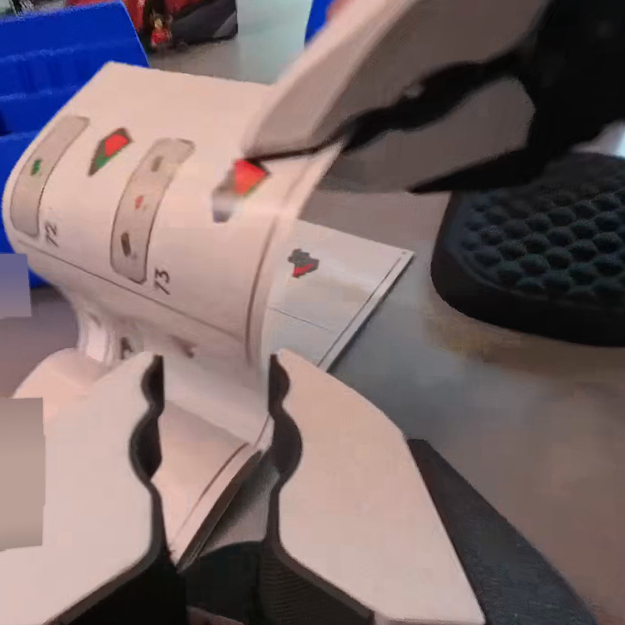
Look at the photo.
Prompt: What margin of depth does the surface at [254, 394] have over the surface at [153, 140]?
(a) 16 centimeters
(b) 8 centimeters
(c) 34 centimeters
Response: b

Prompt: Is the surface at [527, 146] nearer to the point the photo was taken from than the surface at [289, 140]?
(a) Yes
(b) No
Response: b

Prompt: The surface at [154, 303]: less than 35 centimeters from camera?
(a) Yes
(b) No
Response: a

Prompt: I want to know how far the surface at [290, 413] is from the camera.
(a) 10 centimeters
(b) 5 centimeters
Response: a

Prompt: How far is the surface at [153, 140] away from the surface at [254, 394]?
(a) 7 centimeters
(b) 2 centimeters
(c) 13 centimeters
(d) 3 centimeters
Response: c

